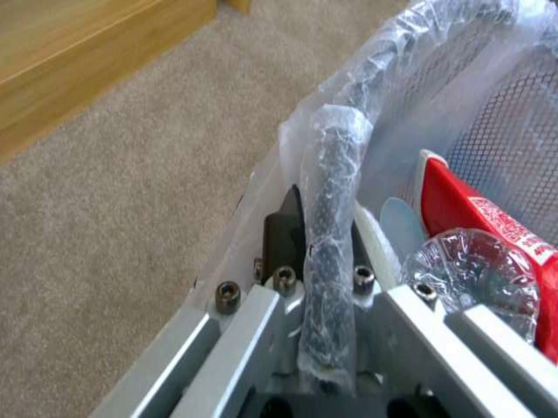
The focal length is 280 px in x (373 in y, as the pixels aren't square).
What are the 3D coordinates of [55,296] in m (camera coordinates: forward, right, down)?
(0.350, -0.279, 0.082)

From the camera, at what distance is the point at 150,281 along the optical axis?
38.5 centimetres

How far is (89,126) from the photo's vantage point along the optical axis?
47.5 cm

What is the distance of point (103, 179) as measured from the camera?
0.438 metres

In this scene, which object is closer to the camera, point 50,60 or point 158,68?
point 50,60

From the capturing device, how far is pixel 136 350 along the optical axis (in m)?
0.342

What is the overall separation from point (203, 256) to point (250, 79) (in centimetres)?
34.9

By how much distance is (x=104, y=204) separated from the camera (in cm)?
42.1

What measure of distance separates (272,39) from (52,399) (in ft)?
2.259

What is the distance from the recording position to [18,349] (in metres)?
0.318

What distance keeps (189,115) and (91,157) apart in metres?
0.174

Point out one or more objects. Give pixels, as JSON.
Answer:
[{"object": "red-white cup", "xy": [465, 209]}]

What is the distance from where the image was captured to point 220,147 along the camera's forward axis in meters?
0.523

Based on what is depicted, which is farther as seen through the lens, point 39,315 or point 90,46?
point 90,46

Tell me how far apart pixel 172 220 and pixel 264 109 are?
271 millimetres

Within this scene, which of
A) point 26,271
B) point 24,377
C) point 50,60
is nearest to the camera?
point 24,377

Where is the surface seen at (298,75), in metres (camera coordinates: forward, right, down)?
(0.682, 0.048, -0.243)

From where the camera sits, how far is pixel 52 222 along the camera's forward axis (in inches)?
15.34
